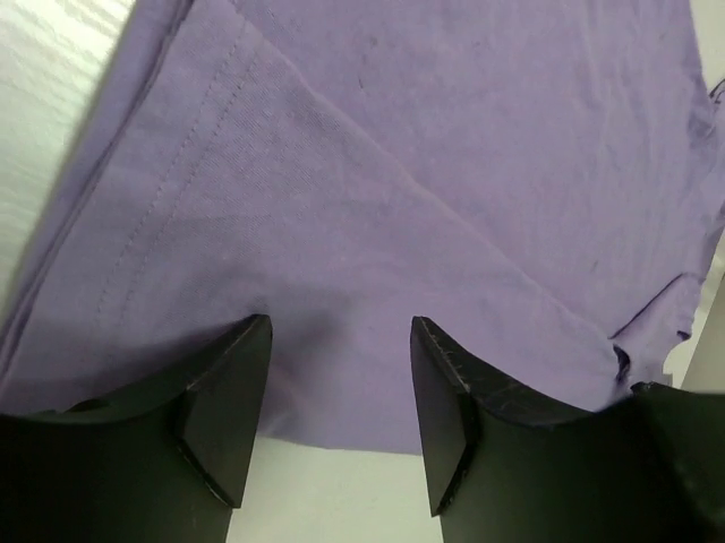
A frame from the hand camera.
How far does the camera sit from the point at (484, 347)? Measure in m. Use a full sentence.
Answer: The range from the camera to the point at (484, 347) is 0.247 metres.
Please report the distance between the lens and the point at (82, 156). Measure in m. Use a full sentence.
Answer: Measured from the camera, the point at (82, 156) is 0.104 metres away.
Depth order question: does the point at (489, 70) come after the point at (623, 315) going away from the camera?
Answer: no
Calculate the distance from the point at (528, 218) to the point at (484, 347). Measure in m. Use a full sentence.
Answer: A straight line from the point at (528, 218) to the point at (484, 347) would be 0.076 metres long.
distance camera the point at (39, 109)
Measure in m. Use a full sentence.
Answer: In this image, the depth of the point at (39, 109) is roughly 0.099 metres.
